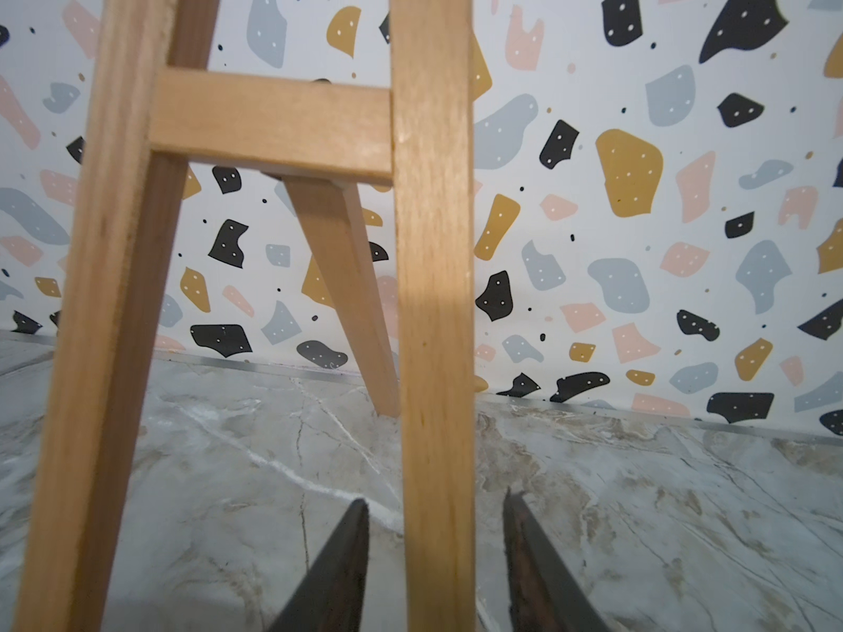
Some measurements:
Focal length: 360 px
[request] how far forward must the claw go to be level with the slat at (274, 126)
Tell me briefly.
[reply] 3.1 cm forward.
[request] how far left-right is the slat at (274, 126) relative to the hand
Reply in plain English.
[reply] 4.0 cm to the left to line up with the slat at (274, 126).
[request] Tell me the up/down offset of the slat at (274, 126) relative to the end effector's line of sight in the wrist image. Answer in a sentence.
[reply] It's 8.7 cm up.
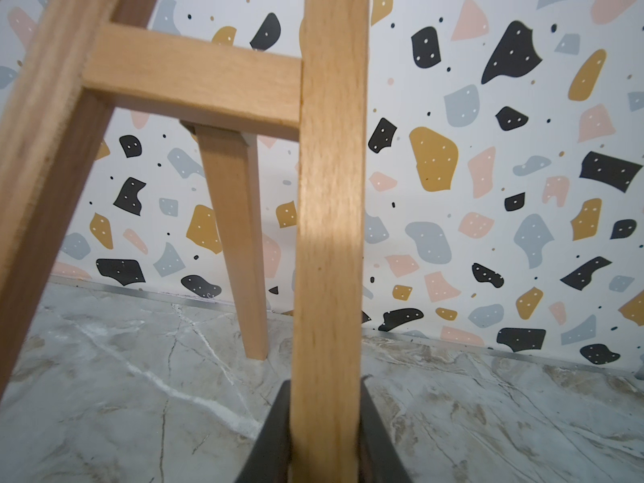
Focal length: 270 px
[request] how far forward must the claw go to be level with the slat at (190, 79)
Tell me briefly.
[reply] 2.5 cm forward.
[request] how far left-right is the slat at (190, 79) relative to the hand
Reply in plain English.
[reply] 3.9 cm to the left to line up with the slat at (190, 79).
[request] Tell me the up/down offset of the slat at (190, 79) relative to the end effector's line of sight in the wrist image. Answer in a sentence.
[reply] It's 9.1 cm up.
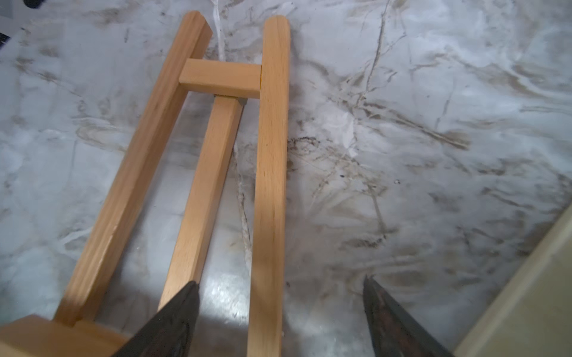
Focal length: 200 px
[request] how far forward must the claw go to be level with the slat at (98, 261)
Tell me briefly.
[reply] 3.5 cm forward.
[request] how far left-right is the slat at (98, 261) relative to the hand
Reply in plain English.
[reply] 12.6 cm to the left to line up with the slat at (98, 261).
